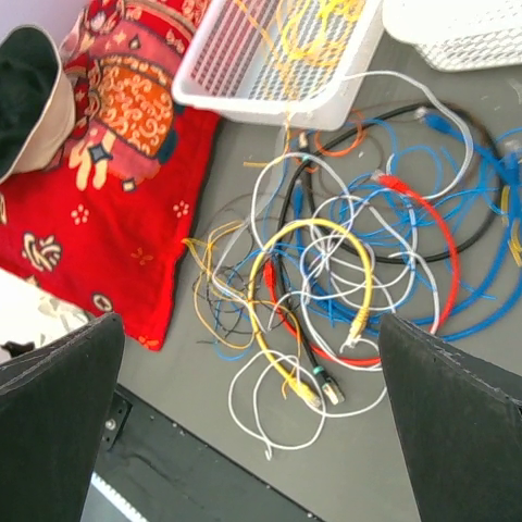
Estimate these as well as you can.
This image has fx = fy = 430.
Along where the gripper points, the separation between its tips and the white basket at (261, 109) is 0.378 meters.
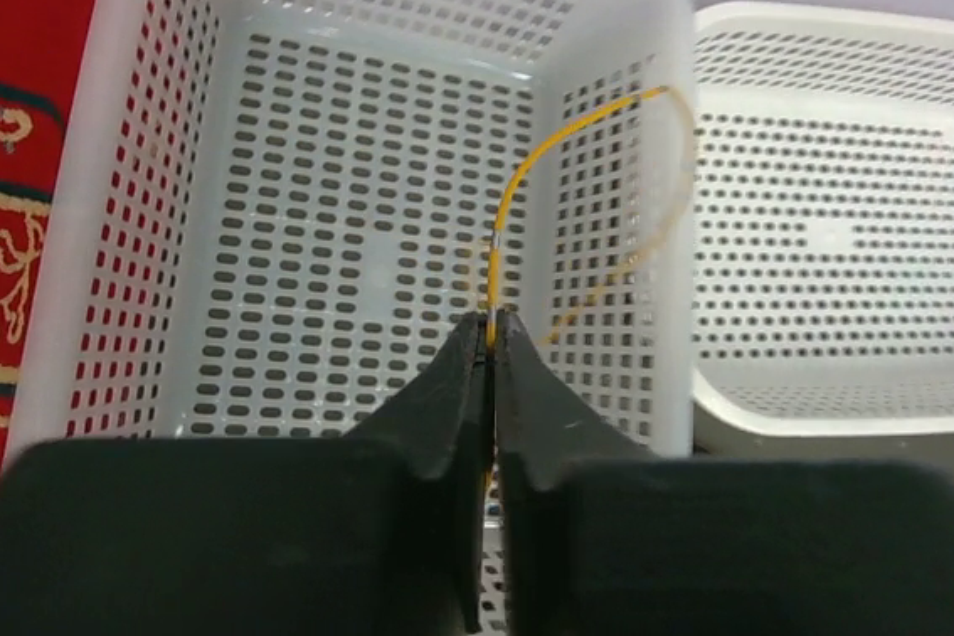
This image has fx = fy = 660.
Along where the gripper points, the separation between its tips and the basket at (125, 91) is 0.121 meters.
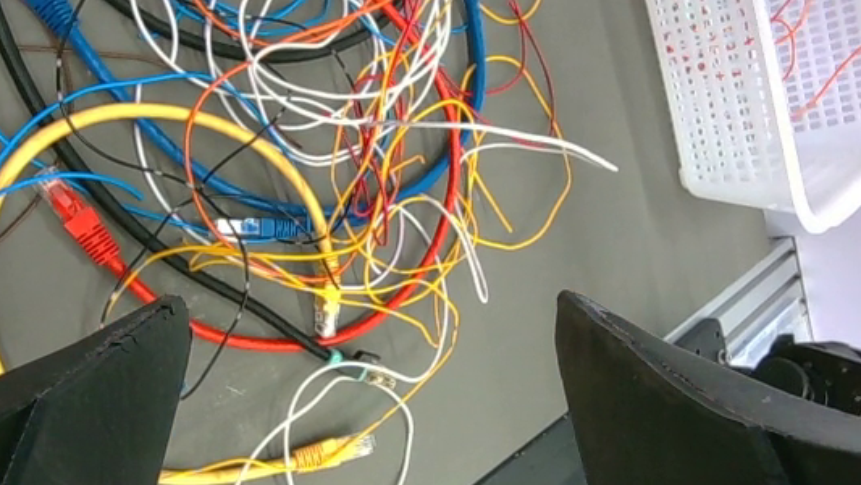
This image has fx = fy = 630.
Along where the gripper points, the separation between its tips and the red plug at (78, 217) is 0.085 meters.
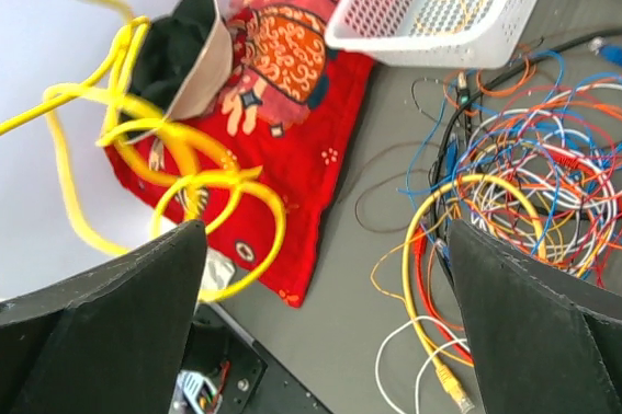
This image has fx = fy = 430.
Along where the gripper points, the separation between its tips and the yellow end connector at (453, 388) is 0.013 meters.
